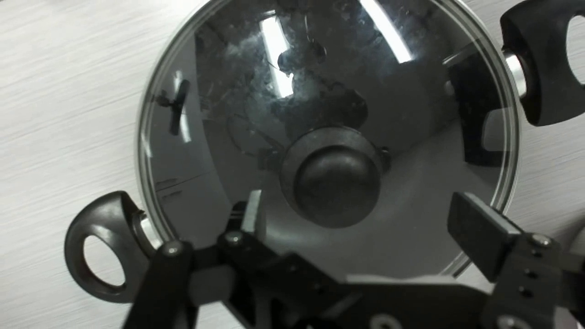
> Tell me which of the spot at [202, 294] and the spot at [493, 161] is more distant from the lens.
the spot at [493, 161]
> Compute the norm of the vector from the spot at [493, 161] to the spot at [48, 275].
~441 mm
> Determine the distance from the spot at [61, 138] to the spot at [40, 175].
~46 mm
> What depth does the camera see the spot at [48, 275] at?
~366 mm
> Can you tell how far the spot at [40, 175] is from the camera?
~337 mm
> How far is the spot at [125, 123] from where the picture was taken?
~324 mm
